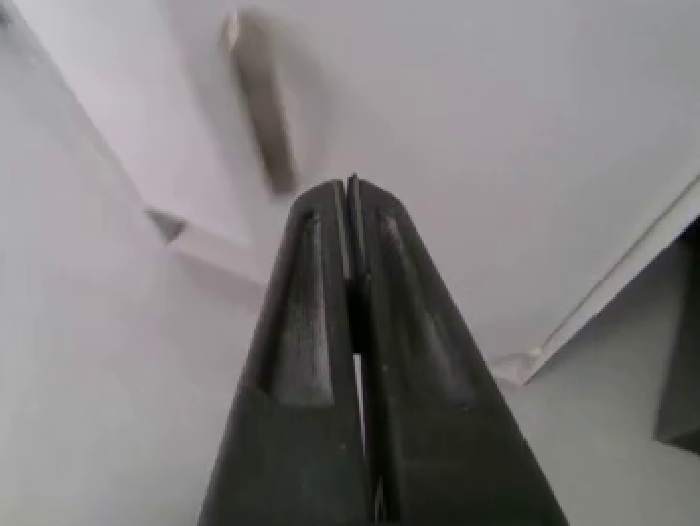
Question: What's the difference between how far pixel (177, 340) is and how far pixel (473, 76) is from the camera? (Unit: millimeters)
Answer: 584 mm

